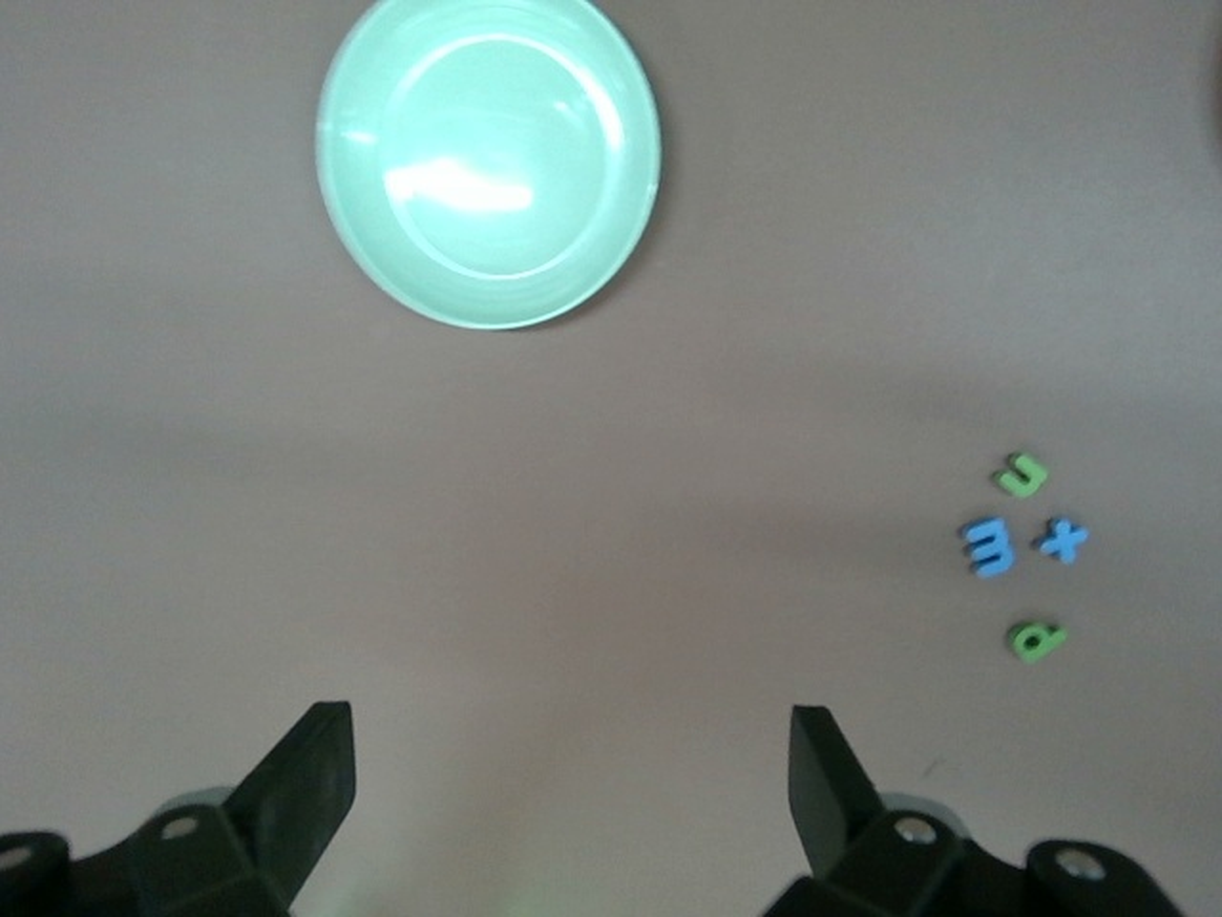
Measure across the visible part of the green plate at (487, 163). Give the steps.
Actual size ≈ 20.1 cm
Opposite edges: (317, 165), (659, 165)
Size in pixels = 659 − 317 = 342 px
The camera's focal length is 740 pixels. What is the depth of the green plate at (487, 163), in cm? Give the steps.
Distance from the camera = focal length × actual size ÷ size in pixels = 740 × 20.1 ÷ 342 = 43.5 cm
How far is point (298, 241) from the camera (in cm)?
47.2
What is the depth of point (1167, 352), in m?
0.457
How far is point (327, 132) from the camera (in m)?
0.431
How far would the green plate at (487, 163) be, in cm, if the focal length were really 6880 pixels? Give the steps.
Distance from the camera = focal length × actual size ÷ size in pixels = 6880 × 20.1 ÷ 342 = 404.4 cm
